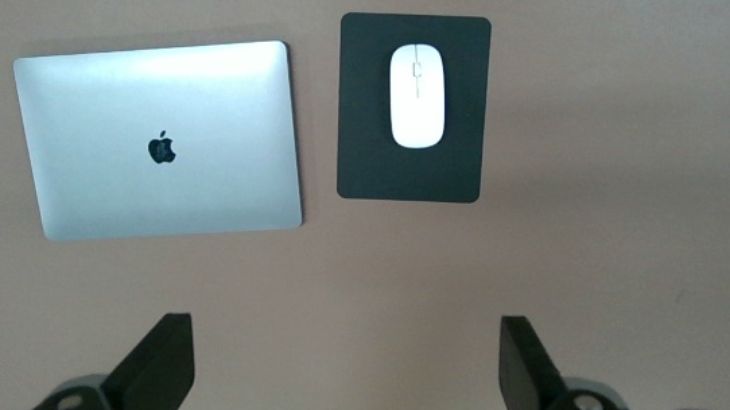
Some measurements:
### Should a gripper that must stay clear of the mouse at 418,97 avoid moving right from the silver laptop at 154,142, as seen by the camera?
Yes.

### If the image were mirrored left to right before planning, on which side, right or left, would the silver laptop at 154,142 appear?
Right.

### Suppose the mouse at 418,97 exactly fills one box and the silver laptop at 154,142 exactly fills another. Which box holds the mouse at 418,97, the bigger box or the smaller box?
The smaller box.

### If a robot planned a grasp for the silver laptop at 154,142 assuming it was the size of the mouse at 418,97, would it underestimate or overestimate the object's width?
Underestimate.

